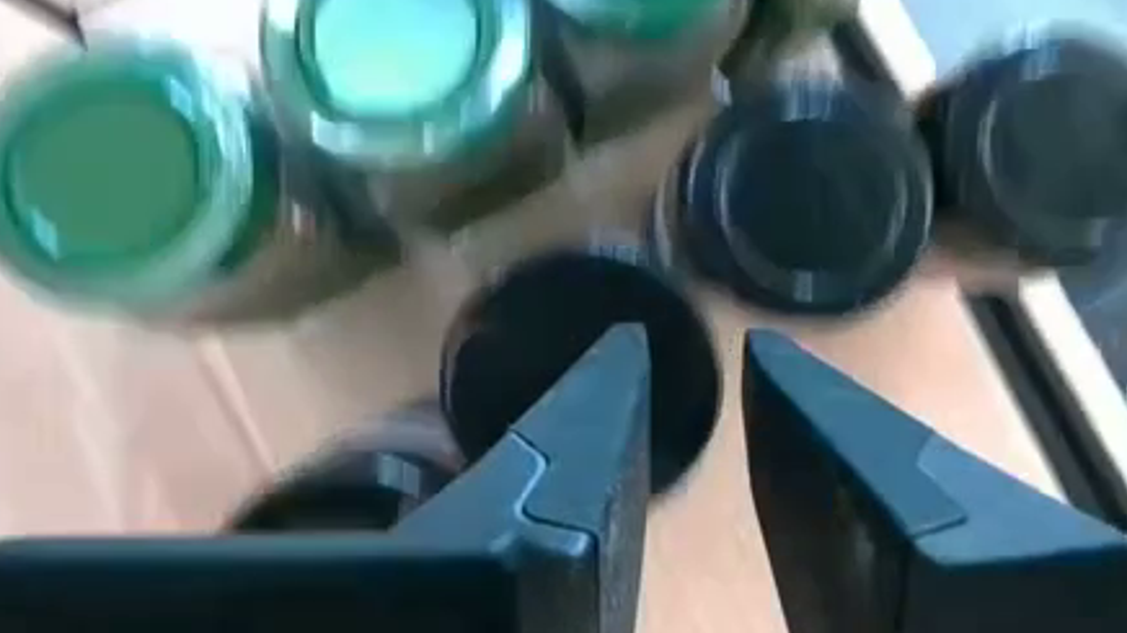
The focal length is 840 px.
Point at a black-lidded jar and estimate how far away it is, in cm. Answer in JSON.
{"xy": [1050, 127], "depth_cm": 14.6}
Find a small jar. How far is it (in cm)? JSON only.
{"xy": [407, 86], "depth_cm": 13.5}
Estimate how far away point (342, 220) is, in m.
0.164
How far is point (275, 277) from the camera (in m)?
0.160
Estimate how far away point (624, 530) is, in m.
0.074
